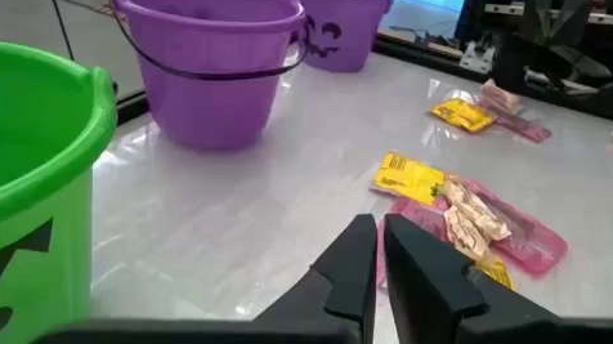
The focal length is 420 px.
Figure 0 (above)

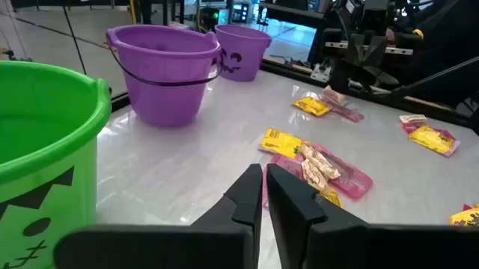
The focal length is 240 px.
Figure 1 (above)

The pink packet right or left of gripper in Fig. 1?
Right
